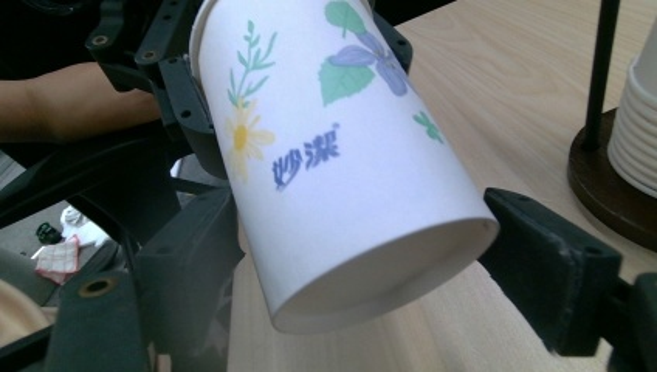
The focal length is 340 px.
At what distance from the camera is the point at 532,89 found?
25.2 cm

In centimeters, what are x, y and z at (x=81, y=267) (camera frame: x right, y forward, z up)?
(-89.6, 121.3, -29.8)

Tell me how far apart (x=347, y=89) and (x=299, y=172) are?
0.066ft

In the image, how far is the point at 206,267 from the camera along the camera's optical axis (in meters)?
0.07

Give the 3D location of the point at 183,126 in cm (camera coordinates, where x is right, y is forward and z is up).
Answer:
(-4.0, 9.4, 1.6)

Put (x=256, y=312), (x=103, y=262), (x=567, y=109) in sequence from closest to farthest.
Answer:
(x=256, y=312) → (x=567, y=109) → (x=103, y=262)

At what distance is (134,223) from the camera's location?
388mm

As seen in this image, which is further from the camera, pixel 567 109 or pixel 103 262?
pixel 103 262

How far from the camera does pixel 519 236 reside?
79mm

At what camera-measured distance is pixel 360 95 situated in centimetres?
6.9

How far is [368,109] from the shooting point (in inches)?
2.65

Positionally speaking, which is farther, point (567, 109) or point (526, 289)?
point (567, 109)

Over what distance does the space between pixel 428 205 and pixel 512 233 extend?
3.6 cm

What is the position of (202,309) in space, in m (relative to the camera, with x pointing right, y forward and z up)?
(-0.027, 0.071, -0.026)

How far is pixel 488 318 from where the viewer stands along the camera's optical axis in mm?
152

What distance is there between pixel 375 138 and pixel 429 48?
333 mm

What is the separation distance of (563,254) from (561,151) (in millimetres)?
171

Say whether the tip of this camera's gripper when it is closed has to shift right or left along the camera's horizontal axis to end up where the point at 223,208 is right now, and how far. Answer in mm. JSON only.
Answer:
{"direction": "left", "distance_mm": 35}

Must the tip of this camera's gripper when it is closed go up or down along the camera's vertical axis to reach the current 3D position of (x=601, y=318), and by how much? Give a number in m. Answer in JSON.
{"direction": "down", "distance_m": 0.019}

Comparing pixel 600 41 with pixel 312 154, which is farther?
pixel 600 41

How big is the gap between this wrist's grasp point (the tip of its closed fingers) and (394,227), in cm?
5.6

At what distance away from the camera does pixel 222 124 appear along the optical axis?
8.3cm

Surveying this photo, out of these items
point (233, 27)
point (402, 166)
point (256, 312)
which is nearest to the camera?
point (402, 166)

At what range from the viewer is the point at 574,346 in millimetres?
67

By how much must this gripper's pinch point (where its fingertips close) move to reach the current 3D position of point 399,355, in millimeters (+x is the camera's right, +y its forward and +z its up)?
(24, 41, -71)

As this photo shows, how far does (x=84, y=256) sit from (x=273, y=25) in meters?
1.51

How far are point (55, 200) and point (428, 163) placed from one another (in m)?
0.41
